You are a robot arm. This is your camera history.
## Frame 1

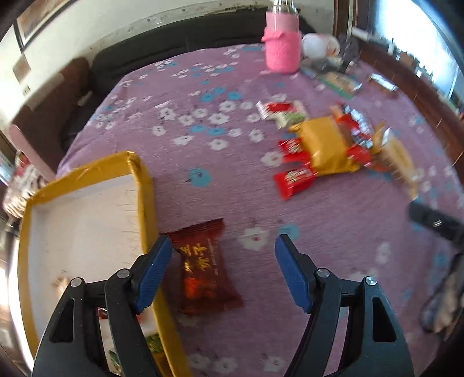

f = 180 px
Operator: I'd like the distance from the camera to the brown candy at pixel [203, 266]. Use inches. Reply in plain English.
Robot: Approximately 4.7 inches.
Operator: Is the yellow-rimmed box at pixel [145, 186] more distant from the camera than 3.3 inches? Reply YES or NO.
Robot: YES
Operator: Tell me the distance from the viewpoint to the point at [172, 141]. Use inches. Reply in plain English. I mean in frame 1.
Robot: Roughly 8.9 inches from the viewpoint.
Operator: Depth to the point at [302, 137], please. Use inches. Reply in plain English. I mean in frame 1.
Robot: The point at [302, 137] sits about 7.3 inches away.
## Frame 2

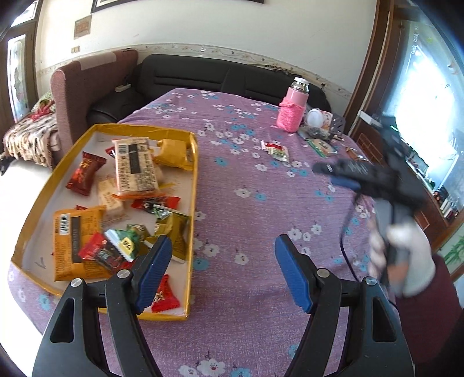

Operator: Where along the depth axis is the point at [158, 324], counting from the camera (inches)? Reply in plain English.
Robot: That's 5.4 inches.
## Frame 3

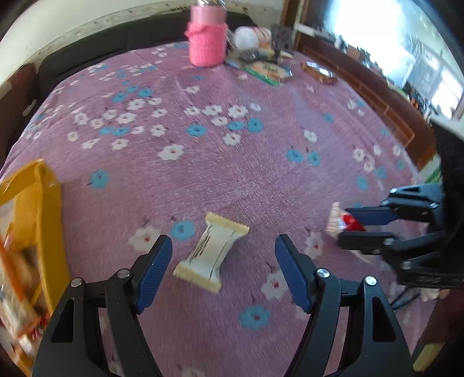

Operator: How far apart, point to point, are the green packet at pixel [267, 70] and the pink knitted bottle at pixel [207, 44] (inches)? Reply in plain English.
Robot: The distance is about 5.3 inches.
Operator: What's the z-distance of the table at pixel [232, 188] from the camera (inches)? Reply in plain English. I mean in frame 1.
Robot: The depth is 7.2 inches.
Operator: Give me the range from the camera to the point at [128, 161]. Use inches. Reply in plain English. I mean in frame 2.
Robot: It's about 9.0 inches away.
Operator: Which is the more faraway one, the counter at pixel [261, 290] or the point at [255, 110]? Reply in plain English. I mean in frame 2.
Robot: The point at [255, 110].
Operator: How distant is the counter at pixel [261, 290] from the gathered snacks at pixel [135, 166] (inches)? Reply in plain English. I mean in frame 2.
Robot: That's roughly 9.1 inches.
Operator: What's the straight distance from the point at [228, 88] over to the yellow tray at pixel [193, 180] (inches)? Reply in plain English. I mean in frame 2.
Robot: That's roughly 55.7 inches.
